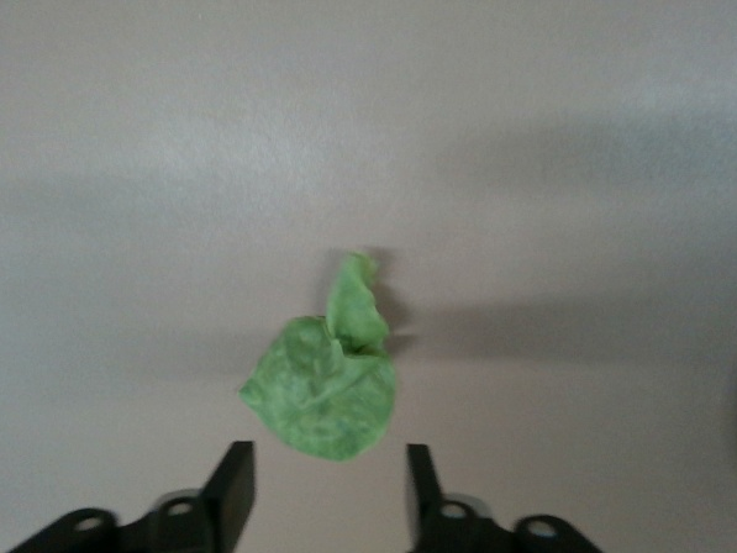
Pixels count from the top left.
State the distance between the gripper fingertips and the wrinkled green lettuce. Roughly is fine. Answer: 0.13 m
